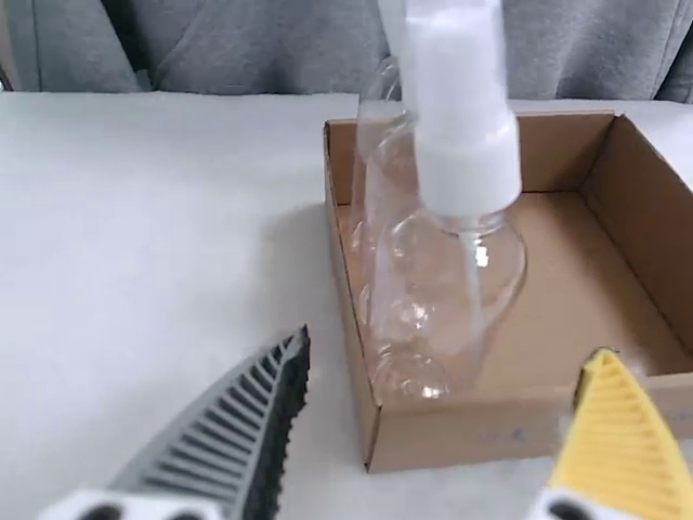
The spot at pixel (212, 218) sits thirty centimetres from the camera.
The spot at pixel (113, 410) sits twenty-one centimetres from the camera.
The real-world distance between the spot at pixel (123, 155) and the spot at pixel (43, 41) is approximately thirteen centimetres.
Comparing the spot at pixel (547, 362) and the spot at pixel (43, 41), the more distant object is the spot at pixel (43, 41).
The distance from the camera to the spot at pixel (123, 155) comes out to thirty-five centimetres.
The distance from the spot at pixel (547, 362) to the spot at pixel (212, 218) is twenty centimetres.
From the viewpoint of this photo, the spot at pixel (178, 349) is twenty-three centimetres away.
In camera coordinates, the spot at pixel (350, 481) has a depth of nineteen centimetres.
